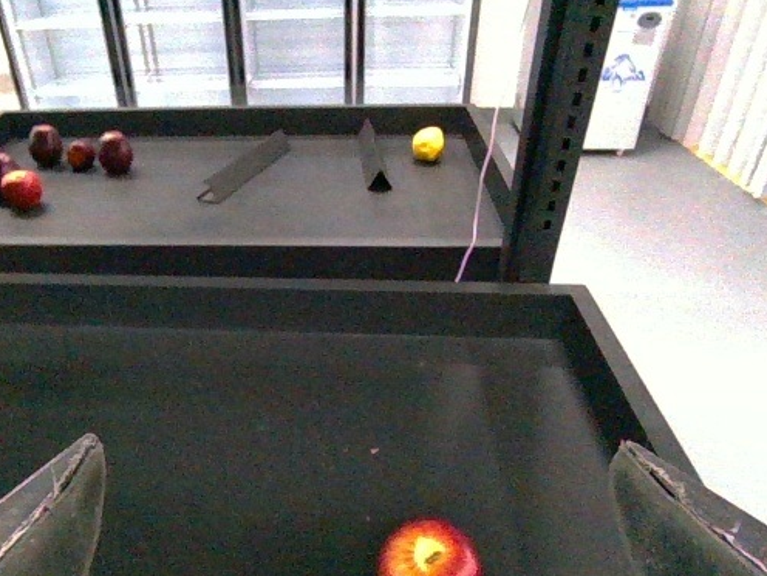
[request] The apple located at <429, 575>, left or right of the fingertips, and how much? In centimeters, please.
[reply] Right by 8.3 cm
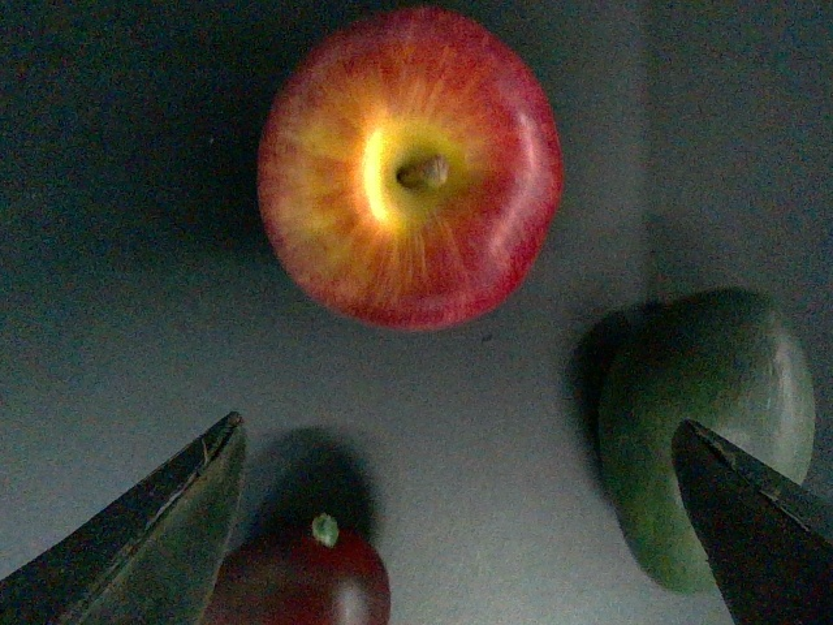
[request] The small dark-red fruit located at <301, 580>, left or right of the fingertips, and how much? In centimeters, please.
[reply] Left by 4.1 cm
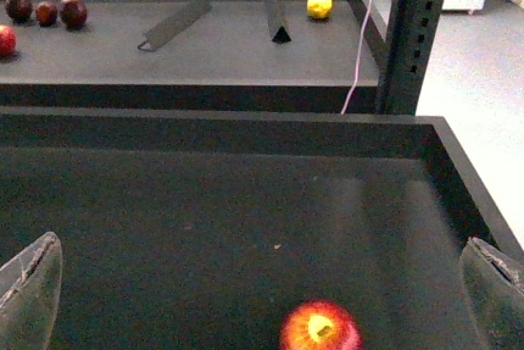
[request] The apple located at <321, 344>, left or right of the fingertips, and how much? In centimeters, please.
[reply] Right by 8.6 cm
